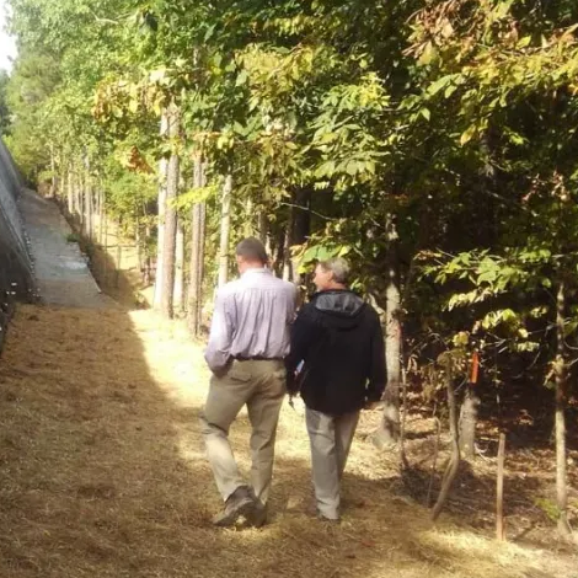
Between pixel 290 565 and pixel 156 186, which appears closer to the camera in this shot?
pixel 290 565

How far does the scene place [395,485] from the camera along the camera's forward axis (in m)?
7.52

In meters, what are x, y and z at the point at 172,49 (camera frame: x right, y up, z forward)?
(-1.72, 3.53, 10.96)

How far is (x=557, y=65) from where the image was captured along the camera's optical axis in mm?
5015

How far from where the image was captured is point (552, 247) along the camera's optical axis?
6.74 m

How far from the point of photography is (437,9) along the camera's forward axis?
209 inches

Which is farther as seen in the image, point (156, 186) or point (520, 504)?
point (156, 186)

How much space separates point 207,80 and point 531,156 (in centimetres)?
348

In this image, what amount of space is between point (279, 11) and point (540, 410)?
9037 millimetres

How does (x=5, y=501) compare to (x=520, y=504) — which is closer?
(x=5, y=501)

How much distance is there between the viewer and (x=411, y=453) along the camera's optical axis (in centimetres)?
1051

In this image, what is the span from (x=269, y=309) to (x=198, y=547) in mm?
1658

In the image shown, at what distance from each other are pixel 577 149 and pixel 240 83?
11.1ft

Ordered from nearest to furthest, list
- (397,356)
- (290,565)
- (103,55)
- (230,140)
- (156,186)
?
(290,565) → (230,140) → (397,356) → (103,55) → (156,186)

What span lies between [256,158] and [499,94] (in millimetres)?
2671

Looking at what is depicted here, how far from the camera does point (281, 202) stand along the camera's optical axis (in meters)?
10.4

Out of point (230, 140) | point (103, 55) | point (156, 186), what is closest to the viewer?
point (230, 140)

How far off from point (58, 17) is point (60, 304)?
29.8 ft

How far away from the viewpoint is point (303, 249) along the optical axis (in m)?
8.47

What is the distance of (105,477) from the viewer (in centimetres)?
595

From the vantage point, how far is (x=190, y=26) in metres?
9.60

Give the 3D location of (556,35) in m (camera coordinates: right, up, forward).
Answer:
(1.93, 1.84, 5.47)

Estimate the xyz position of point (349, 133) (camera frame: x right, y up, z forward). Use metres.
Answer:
(0.54, 1.39, 6.71)
